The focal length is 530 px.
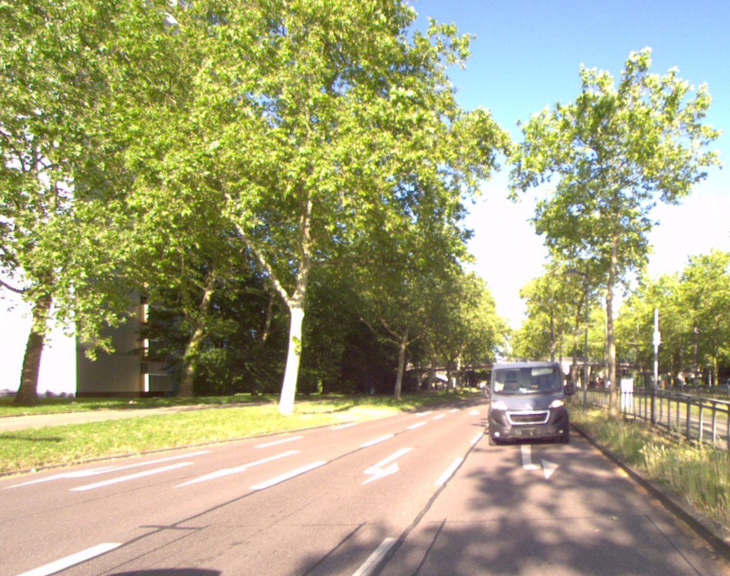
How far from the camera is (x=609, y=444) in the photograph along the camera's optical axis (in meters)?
10.3

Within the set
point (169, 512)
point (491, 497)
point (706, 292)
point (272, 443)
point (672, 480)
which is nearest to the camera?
point (672, 480)

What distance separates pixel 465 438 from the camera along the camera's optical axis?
15.5 metres

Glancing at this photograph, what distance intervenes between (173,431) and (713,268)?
38.6 metres

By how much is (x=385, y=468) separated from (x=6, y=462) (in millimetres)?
7628

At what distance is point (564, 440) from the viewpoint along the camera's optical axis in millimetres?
12300

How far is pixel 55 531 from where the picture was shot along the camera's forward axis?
7.56 metres

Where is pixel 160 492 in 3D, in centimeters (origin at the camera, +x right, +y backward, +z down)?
(-341, -989, 355)

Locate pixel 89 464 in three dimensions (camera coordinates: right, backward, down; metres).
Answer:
(-5.89, -13.22, 4.01)

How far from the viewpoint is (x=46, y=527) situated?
7808 mm

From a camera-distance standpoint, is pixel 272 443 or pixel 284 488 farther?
pixel 272 443

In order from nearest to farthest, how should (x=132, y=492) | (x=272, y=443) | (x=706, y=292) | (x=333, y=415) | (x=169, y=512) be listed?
1. (x=169, y=512)
2. (x=132, y=492)
3. (x=272, y=443)
4. (x=333, y=415)
5. (x=706, y=292)

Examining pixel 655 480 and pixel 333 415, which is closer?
pixel 655 480

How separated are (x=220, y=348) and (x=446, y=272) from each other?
762 inches

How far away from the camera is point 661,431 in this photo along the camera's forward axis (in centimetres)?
1115

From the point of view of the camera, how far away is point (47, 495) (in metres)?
10.2

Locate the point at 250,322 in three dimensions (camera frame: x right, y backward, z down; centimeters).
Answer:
(-803, -4331, 281)

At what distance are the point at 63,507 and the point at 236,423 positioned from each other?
11.5m

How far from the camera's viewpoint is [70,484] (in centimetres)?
1129

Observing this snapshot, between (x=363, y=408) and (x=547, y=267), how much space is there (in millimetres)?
13123

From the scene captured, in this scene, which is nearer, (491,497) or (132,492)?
(491,497)

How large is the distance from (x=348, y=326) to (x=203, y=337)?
678 inches

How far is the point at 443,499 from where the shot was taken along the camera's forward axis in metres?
7.46
